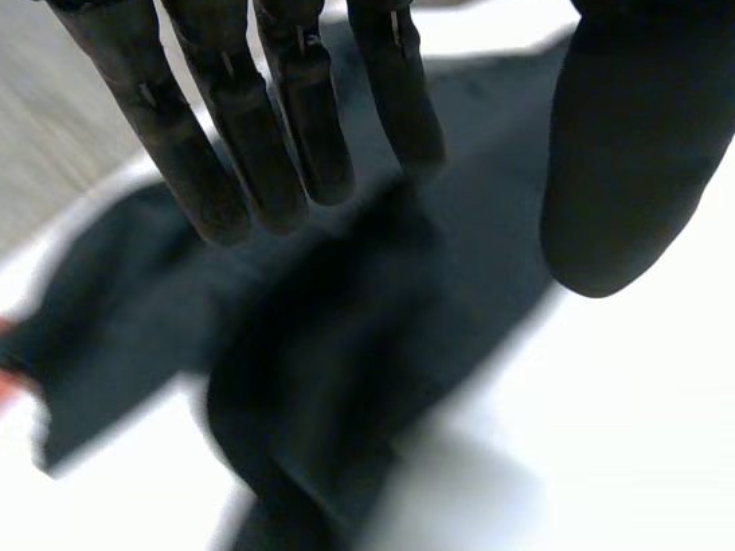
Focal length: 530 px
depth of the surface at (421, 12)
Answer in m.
0.624
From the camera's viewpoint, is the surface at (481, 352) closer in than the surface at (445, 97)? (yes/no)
yes
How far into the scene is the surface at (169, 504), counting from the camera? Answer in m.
0.279
